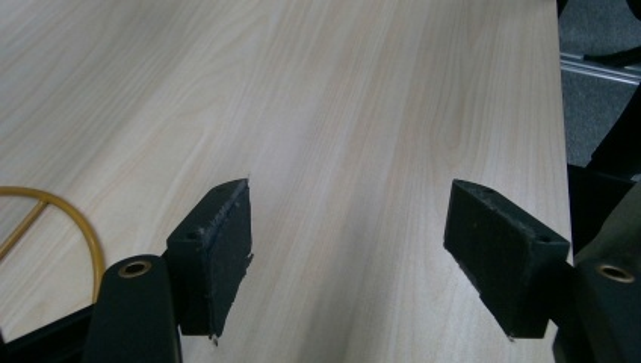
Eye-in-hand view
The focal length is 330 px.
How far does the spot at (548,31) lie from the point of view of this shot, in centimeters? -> That's 26.9 cm.
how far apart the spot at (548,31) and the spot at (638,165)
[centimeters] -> They're about 30.8 cm apart.
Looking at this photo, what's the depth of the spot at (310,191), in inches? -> The camera is 7.7 in from the spot at (310,191).
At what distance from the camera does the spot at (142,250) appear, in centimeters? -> The depth is 17.9 cm.
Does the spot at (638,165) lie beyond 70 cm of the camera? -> no
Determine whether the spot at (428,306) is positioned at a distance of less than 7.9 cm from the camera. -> no
